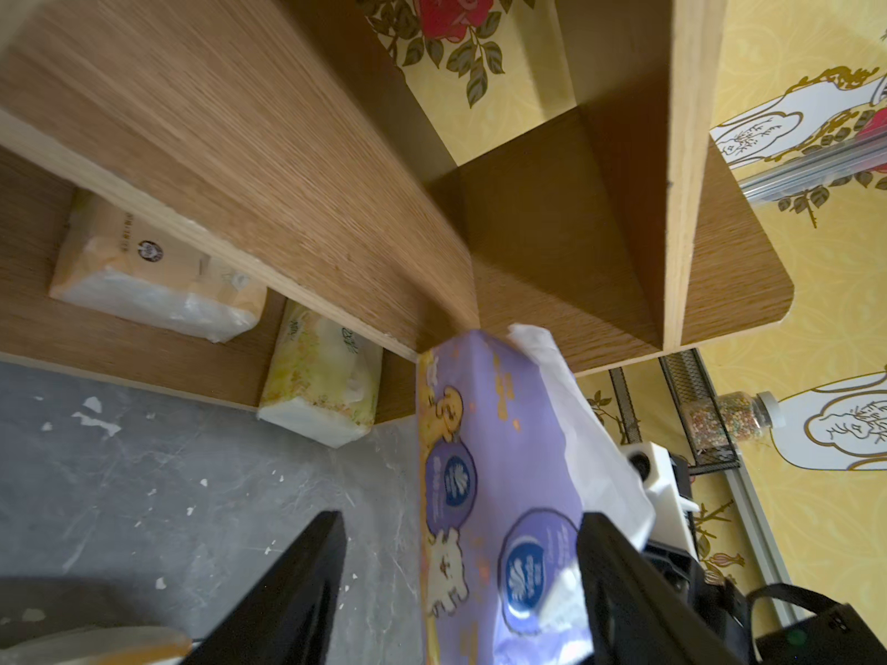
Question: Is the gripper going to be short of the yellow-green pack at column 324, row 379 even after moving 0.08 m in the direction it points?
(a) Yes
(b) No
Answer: a

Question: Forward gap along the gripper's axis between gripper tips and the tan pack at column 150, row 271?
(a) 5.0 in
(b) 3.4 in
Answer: a

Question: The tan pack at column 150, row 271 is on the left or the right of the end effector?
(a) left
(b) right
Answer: a

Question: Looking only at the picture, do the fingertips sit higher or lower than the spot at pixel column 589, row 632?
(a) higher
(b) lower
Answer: a

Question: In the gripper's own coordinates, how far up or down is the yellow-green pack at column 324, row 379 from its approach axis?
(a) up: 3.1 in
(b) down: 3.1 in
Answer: b

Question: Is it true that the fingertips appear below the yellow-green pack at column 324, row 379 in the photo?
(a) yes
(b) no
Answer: a

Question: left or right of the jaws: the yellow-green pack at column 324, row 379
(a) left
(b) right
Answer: a

